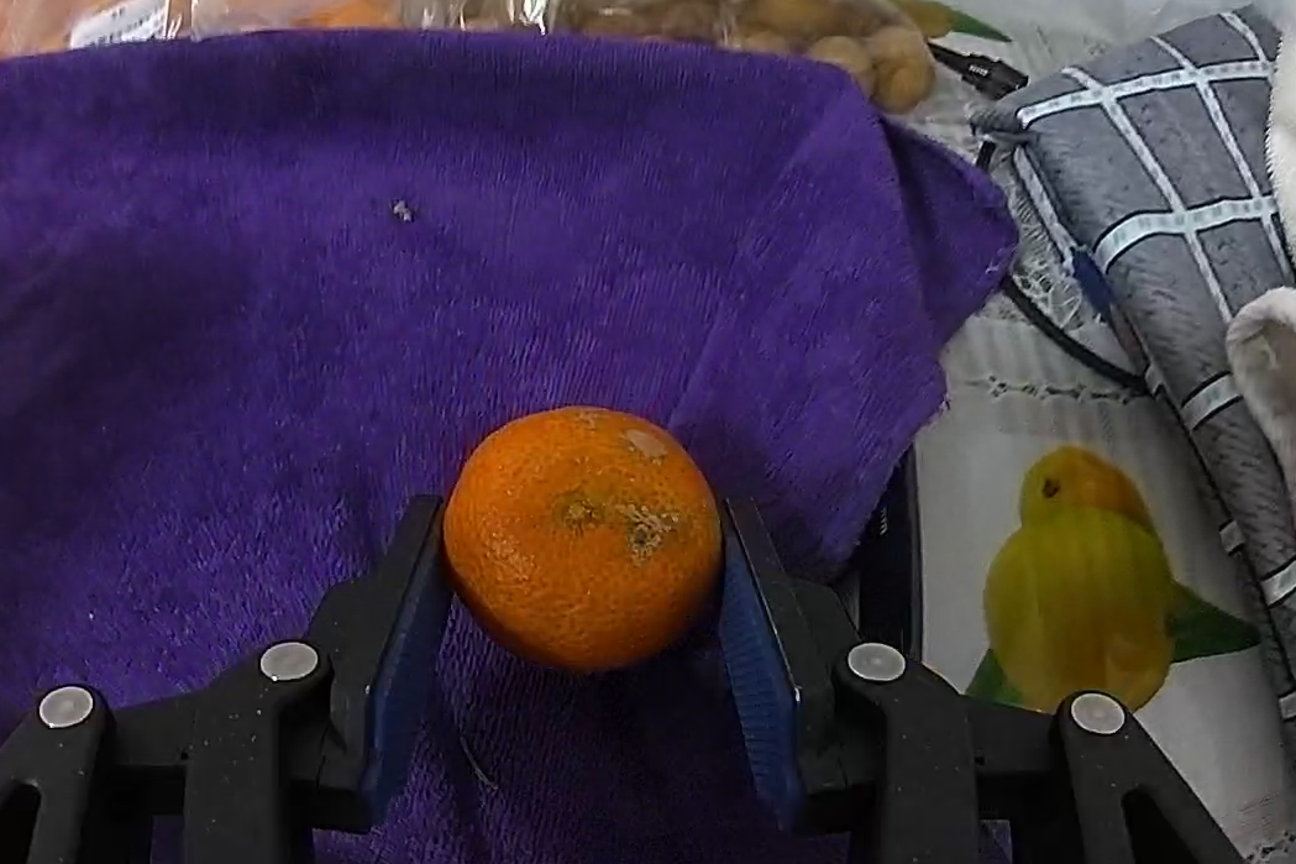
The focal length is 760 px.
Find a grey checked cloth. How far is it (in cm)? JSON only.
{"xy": [1184, 250], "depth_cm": 13.7}
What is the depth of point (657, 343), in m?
0.16
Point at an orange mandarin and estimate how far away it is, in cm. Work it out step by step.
Pixel: (582, 532)
Edge pixels: (455, 582), (714, 496)
Span in the image = √((714 − 455)² + (582 − 496)²) = 273 px
Real span ≈ 3.9 cm
Distance from the camera = focal length × real span ÷ span in the image = 760 × 3.9 ÷ 273 = 10.9 cm
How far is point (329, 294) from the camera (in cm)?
17.5
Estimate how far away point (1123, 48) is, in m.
0.17
